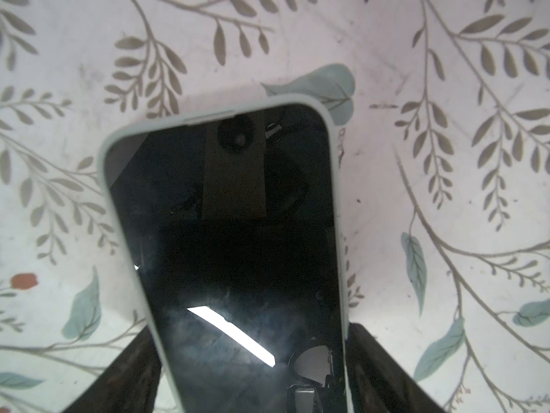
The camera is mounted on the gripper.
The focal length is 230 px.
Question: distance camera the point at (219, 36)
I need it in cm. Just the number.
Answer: 6.8

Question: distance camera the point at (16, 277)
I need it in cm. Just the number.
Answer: 7.6

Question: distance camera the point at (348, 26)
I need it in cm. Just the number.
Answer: 7.3

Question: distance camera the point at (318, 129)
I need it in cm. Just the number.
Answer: 8.0

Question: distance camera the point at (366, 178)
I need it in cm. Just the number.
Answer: 8.7

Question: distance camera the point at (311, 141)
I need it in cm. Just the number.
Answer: 8.0

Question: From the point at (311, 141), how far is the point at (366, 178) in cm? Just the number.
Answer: 2.5

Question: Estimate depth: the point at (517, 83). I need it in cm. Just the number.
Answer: 8.6

